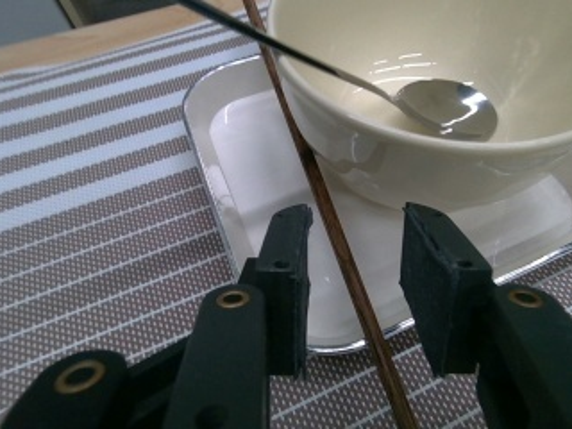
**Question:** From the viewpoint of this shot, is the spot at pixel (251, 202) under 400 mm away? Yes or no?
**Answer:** Yes.

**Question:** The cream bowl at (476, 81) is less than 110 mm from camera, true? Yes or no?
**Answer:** No.

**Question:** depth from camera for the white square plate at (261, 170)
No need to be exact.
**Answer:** 180 mm.

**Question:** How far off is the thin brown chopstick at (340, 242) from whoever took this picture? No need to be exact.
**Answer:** 131 mm.

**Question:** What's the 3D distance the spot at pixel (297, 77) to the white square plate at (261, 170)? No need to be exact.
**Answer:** 74 mm.

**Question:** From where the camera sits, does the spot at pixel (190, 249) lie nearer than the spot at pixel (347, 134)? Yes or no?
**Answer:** No.

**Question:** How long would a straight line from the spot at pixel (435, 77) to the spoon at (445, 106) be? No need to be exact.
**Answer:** 19 mm.

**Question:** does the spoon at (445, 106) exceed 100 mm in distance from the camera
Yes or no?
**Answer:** Yes.

